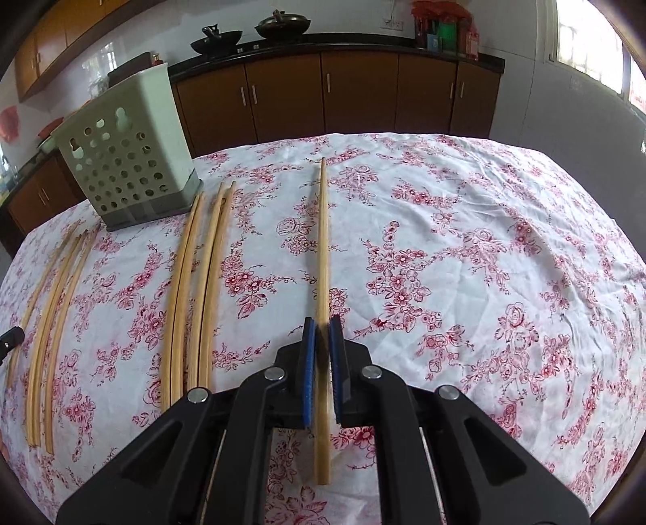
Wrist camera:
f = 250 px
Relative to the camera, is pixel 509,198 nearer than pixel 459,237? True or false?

False.

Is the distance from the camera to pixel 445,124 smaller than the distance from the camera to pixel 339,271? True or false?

False.

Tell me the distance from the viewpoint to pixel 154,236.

Roughly 0.197 m.

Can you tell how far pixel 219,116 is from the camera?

Roughly 1.088 m.

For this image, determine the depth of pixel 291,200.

Roughly 0.215 m.

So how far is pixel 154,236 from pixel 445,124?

Roughly 1.653 m.

